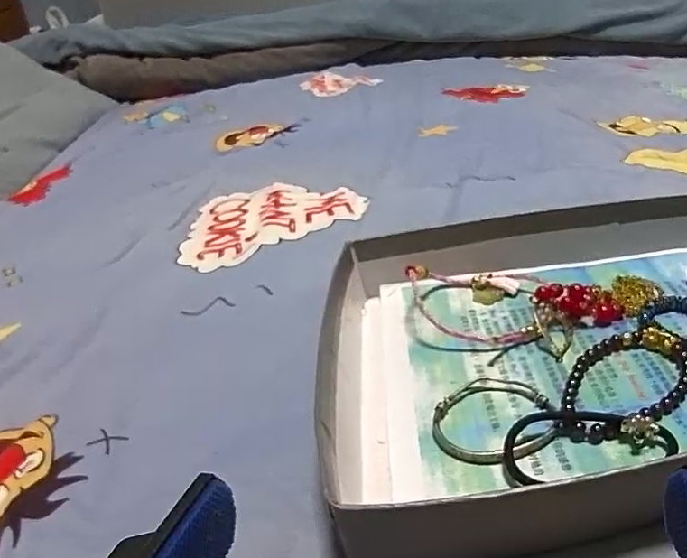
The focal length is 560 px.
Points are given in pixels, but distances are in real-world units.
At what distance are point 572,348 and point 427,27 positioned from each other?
1048 millimetres

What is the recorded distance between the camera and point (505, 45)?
109.0 cm

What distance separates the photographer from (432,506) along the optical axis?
13.4cm

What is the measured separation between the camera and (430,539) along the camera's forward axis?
0.140 meters

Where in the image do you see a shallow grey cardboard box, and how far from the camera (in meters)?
(353,531), 0.141 meters

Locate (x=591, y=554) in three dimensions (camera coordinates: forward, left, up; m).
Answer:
(0.141, -0.073, -0.084)

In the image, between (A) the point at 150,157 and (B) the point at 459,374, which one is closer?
(B) the point at 459,374

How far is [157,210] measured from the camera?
0.509 metres

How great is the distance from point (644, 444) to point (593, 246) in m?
0.153

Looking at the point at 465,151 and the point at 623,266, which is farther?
the point at 465,151

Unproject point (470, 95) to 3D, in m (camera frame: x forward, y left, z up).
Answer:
(0.771, -0.178, 0.272)

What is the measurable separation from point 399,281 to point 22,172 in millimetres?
665

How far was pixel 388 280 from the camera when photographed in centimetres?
31.1

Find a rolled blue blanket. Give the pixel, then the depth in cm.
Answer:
(416, 21), 110.8 cm

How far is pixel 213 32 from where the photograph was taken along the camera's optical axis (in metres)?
1.150

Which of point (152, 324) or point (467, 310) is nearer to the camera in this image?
point (467, 310)

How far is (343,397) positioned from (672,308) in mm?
169

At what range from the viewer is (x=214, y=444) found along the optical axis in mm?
225

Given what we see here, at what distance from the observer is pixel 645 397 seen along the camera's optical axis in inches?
7.67
